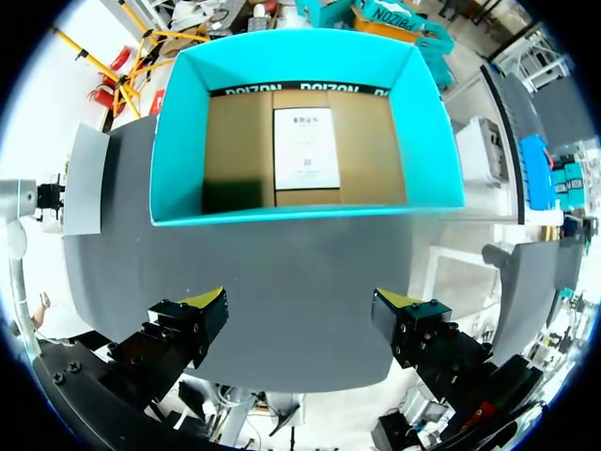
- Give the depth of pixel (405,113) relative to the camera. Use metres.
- Looks like 0.294 metres.
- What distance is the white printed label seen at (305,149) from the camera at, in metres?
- 0.344 metres or so.
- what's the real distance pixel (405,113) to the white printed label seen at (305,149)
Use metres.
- Approximately 0.207 metres.
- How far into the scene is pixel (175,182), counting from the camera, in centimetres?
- That's 23.9 centimetres.
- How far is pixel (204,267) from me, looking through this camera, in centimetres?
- Somewhere near 34.6 centimetres.
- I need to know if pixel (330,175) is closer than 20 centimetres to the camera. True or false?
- false
